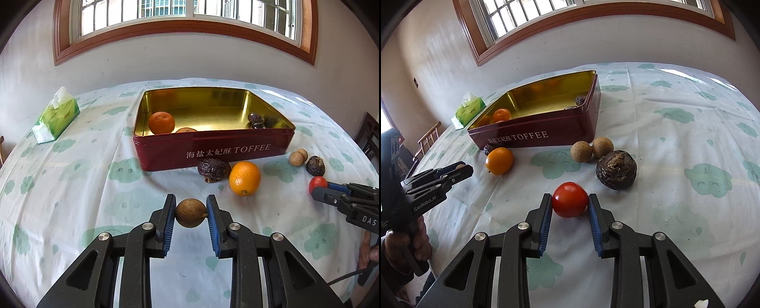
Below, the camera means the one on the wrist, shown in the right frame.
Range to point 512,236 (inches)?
2.6
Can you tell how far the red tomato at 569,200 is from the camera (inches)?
4.2
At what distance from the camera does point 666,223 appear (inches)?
3.7
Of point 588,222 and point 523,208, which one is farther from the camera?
point 523,208
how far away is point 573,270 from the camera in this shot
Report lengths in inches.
3.6
